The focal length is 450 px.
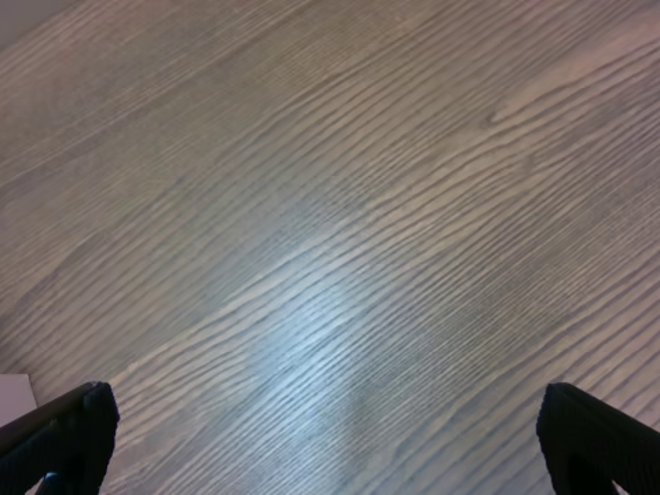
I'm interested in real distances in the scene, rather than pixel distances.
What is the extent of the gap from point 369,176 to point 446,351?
0.155 meters

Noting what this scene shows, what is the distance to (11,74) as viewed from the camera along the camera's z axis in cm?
45.1

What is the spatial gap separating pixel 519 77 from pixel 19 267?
1.557 ft

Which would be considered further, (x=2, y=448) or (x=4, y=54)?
(x=4, y=54)

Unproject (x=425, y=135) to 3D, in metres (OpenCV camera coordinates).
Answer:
(0.083, -0.097, 0.387)

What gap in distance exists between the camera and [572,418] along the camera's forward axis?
83 mm

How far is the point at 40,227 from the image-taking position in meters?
0.400

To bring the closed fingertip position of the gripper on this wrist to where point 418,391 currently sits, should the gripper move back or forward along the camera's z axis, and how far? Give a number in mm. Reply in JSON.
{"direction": "forward", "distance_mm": 237}

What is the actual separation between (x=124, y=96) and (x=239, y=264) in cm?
21.3

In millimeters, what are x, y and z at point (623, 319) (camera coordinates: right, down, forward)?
(217, 53, 331)

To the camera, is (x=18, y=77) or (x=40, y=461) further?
(x=18, y=77)

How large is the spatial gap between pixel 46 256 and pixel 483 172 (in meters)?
0.388

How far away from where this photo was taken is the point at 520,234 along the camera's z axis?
0.356m

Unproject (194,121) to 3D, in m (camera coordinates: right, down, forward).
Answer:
(-0.127, -0.118, 0.414)

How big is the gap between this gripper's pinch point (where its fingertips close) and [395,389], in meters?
0.254

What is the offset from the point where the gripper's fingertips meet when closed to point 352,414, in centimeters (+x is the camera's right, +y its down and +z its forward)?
(1.9, 9.0, 23.7)

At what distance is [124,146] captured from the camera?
0.414 metres

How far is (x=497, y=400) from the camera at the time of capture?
0.325 metres

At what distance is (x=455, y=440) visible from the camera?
0.320 m

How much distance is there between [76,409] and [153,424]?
0.977 ft

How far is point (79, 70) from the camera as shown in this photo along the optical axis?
0.444 m

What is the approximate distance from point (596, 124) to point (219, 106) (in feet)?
1.084

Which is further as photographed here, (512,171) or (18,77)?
(18,77)

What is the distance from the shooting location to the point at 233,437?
1.099ft

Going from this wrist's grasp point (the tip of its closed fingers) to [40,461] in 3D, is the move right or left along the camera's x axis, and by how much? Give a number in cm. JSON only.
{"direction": "left", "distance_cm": 4.5}

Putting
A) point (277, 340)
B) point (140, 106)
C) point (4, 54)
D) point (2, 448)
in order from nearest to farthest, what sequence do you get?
point (2, 448)
point (277, 340)
point (140, 106)
point (4, 54)

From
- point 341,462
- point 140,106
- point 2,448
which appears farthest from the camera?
point 140,106
